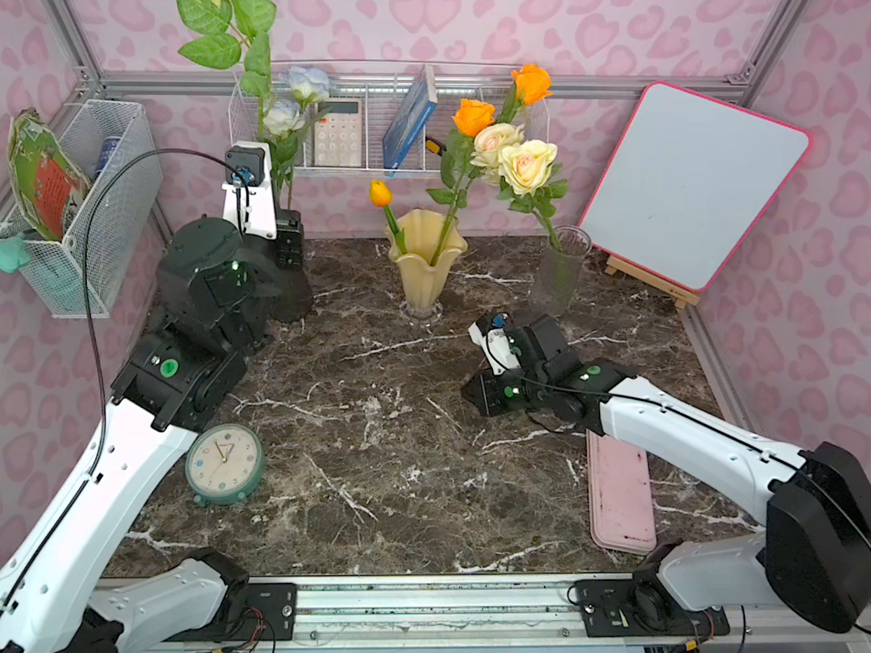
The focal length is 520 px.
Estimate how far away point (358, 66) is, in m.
0.965
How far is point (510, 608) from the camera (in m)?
0.765
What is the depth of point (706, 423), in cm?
51.4
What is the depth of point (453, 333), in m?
1.061
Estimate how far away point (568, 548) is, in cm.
80.7
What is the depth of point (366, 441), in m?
0.915
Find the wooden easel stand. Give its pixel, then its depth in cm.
(681, 297), 107.5 cm
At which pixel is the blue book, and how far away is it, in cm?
(407, 127), 91.3 cm
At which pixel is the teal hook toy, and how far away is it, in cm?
(8, 254), 63.7 cm
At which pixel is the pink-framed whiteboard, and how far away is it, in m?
(680, 190), 0.926 m
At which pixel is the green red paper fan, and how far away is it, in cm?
(47, 183), 76.9 cm
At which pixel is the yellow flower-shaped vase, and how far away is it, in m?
(421, 278), 0.940 m
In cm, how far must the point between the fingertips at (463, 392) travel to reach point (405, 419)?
15.1
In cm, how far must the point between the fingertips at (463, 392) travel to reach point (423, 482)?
17.0
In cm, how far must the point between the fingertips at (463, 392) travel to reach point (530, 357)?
19.9
